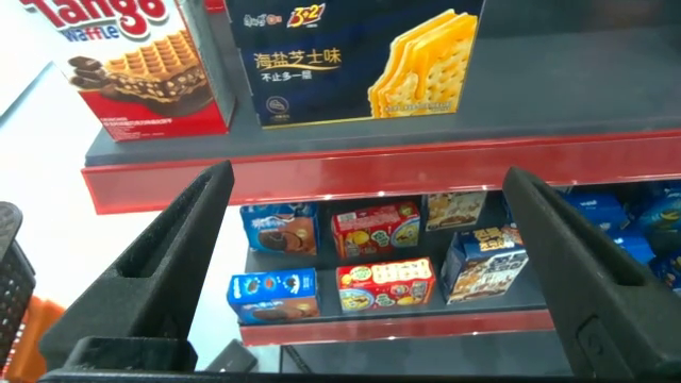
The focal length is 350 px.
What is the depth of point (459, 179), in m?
0.259
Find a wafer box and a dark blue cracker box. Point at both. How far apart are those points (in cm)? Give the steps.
Wafer box: at (351, 60), depth ~ 22.7 cm
Dark blue cracker box: at (270, 297), depth ~ 49.1 cm
Offset across the image ~ 25.2 cm
Depth offset = 49.1 - 22.7 = 26.4 cm
Distance = sqrt(offset across the image**2 + depth offset**2) = sqrt(25.2**2 + 26.4**2) = 36.5 cm
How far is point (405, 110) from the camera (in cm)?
25.6
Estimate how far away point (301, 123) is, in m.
0.261
